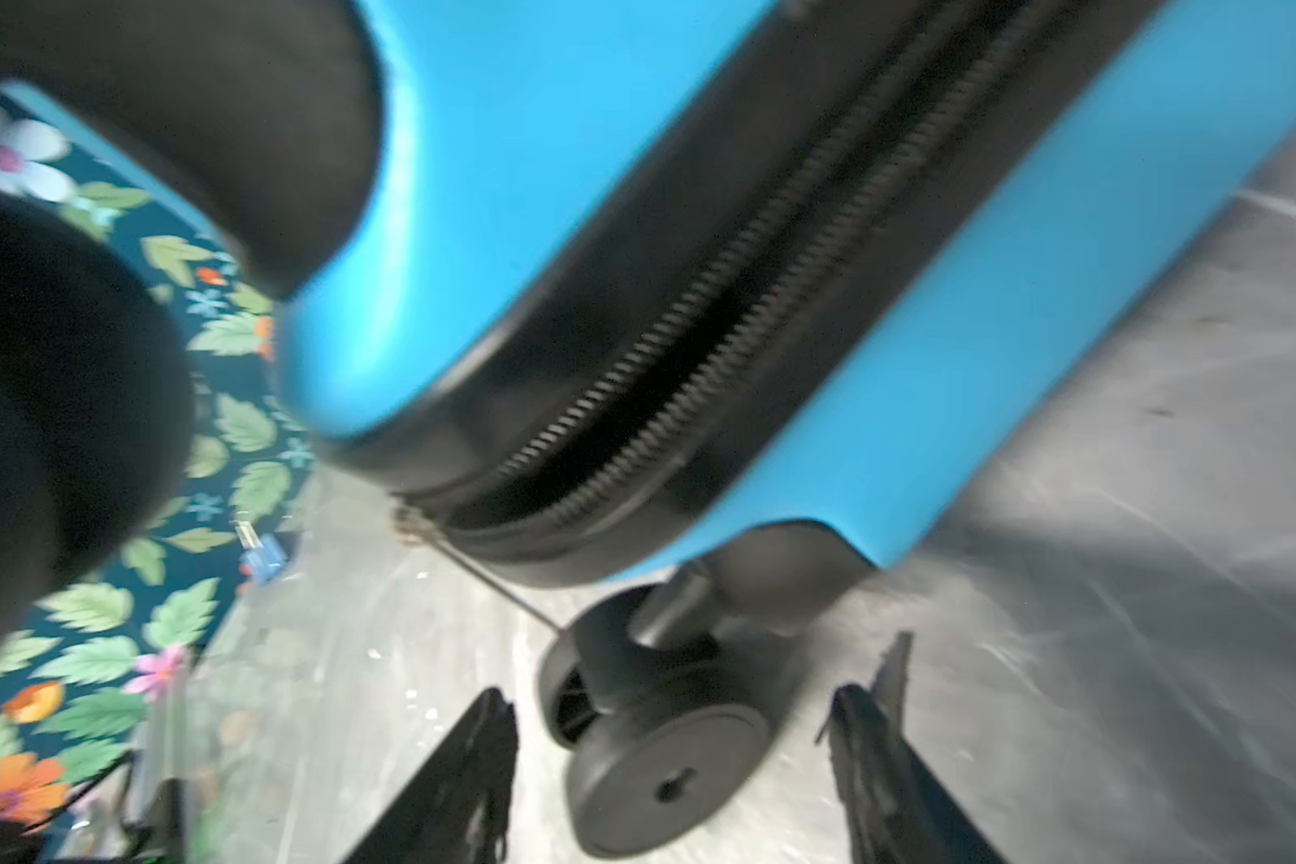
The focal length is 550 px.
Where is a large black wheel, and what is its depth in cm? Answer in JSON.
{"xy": [665, 756], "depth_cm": 12.8}
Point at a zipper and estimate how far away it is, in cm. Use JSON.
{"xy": [790, 241], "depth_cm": 6.8}
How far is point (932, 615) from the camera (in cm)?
15.1
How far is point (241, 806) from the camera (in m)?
0.367
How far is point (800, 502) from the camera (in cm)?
9.7
